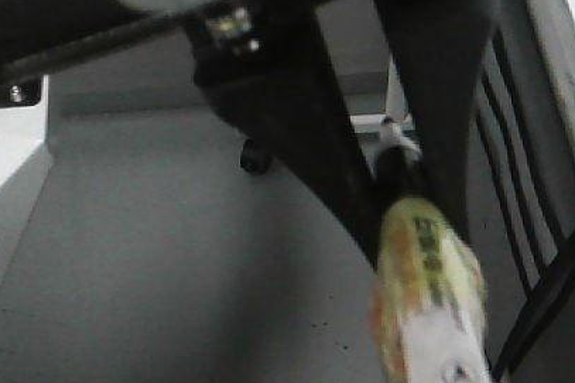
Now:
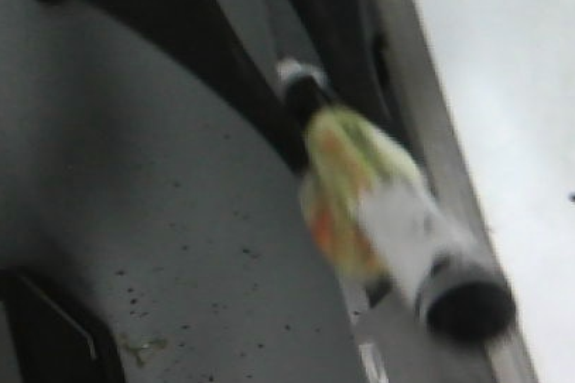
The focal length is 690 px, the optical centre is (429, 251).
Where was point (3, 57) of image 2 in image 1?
[216, 217]
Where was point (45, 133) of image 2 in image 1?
[239, 288]
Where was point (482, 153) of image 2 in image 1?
out of view
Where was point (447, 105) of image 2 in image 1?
out of view
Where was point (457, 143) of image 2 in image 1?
out of view
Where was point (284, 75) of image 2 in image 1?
moved
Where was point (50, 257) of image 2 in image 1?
out of view
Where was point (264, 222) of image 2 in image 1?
out of view
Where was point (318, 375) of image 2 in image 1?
out of view
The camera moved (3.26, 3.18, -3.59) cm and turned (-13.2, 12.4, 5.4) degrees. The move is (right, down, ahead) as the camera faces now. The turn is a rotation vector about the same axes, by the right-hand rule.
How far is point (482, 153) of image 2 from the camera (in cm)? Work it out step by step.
Match in image 1: out of view, so can't triangulate
Depth by eye ≈ 31.0 cm
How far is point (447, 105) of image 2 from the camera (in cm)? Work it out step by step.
Match in image 1: out of view, so can't triangulate
Depth by eye ≈ 32.0 cm
